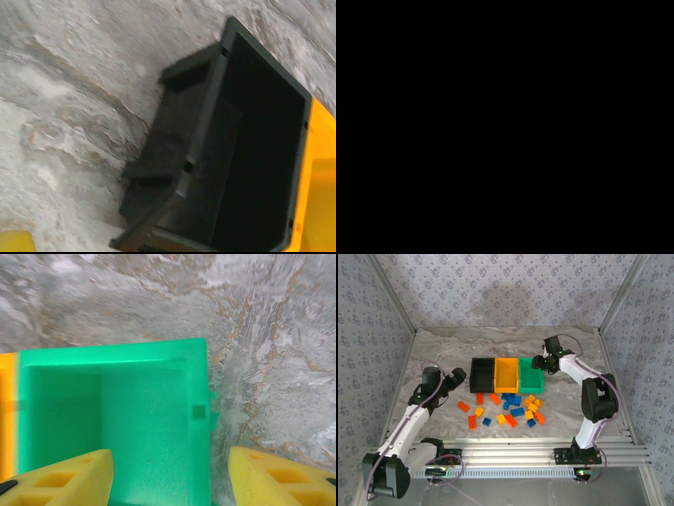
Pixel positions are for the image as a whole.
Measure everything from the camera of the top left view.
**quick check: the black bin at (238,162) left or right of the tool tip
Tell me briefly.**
Easy: right.

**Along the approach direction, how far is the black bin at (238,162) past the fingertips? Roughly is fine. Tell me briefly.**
Roughly 20 cm ahead of the tips.

